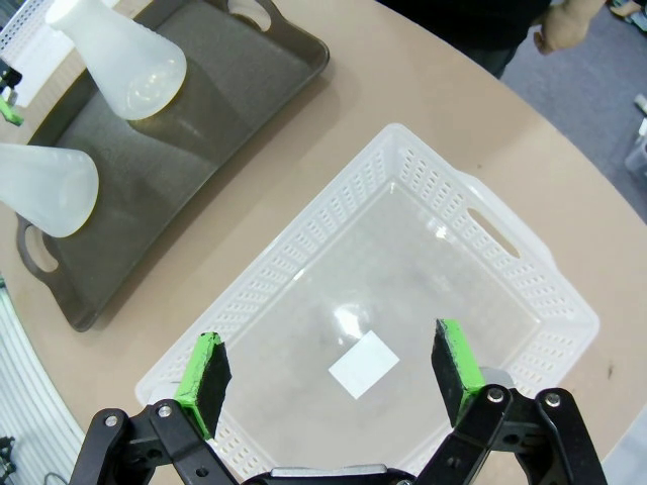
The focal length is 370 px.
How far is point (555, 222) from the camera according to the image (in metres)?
0.290

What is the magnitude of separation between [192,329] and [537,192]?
1.041 ft

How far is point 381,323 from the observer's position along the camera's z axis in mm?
302

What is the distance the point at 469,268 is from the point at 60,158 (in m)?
0.410

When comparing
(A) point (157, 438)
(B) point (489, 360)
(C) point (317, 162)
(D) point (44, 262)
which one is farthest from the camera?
(D) point (44, 262)

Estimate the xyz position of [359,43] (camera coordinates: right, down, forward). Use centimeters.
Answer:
(3.7, -21.9, 34.3)

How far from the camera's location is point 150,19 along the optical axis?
1.237 feet

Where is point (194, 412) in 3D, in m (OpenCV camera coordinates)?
(-0.040, 0.050, 0.101)

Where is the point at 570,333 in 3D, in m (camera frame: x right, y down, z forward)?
(0.186, 0.062, 0.227)

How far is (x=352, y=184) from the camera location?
0.263 m

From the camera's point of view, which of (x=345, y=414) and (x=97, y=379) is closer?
(x=345, y=414)

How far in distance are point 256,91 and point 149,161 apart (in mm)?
137

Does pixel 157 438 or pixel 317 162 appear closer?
pixel 157 438

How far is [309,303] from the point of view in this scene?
313 millimetres

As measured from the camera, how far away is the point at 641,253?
27.0 cm

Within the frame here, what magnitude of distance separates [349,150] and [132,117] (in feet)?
0.786

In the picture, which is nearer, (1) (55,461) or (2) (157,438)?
(2) (157,438)

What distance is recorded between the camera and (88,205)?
34.7 cm

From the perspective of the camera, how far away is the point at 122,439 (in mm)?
81

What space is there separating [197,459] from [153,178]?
34.1cm

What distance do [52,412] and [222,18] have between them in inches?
21.29

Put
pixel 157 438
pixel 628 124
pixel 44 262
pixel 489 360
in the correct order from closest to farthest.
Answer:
1. pixel 157 438
2. pixel 489 360
3. pixel 44 262
4. pixel 628 124

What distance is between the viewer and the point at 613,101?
1146 mm
